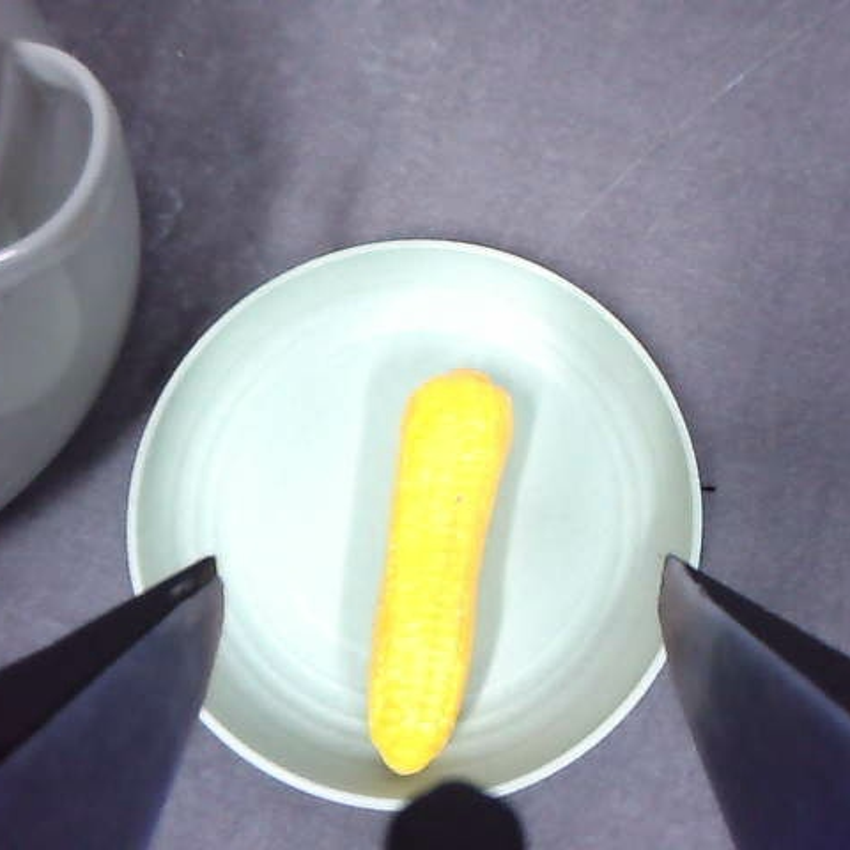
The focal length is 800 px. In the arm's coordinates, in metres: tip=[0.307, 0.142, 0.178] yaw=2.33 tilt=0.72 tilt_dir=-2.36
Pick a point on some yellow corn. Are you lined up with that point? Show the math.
Yellow corn: at (440, 558)
Spot straight below the gripper: (443, 640)
Offset right in the picture: about -0.001 m
Offset up in the picture: about 0.025 m
Picture right, in the arm's axes = (cos(yaw), sin(yaw)) = (cos(2.33), sin(2.33)) = (-0.688, 0.725)
Picture up, in the arm's axes = (-sin(yaw), cos(yaw)) = (-0.725, -0.688)
Move = offset right * picture right + offset up * picture up = -0.001 * (-0.688, 0.725) + 0.025 * (-0.725, -0.688) = (-0.017, -0.018) m
New position = tip + move = (0.307, 0.142) + (-0.017, -0.018) = (0.290, 0.124) m
Length of the move = sqrt((-0.017)^2 + (-0.018)^2) = 0.025 m
Lined up (within 0.02 m)? 0.025 >= 0.02, so no
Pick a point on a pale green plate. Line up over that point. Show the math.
Pale green plate: at (252, 425)
Spot straight below the gripper: (443, 640)
Offset right in the picture: about -0.075 m
Offset up in the picture: about 0.081 m
Picture right, in the arm's axes = (cos(yaw), sin(yaw)) = (cos(2.33), sin(2.33)) = (-0.688, 0.725)
Picture up, in the arm's axes = (-sin(yaw), cos(yaw)) = (-0.725, -0.688)
Move = offset right * picture right + offset up * picture up = -0.075 * (-0.688, 0.725) + 0.081 * (-0.725, -0.688) = (-0.007, -0.110) m
New position = tip + move = (0.307, 0.142) + (-0.007, -0.110) = (0.300, 0.032) m
Length of the move = sqrt((-0.007)^2 + (-0.110)^2) = 0.110 m
Lined up before moving (within 0.02 m)? 0.110 >= 0.02, so no
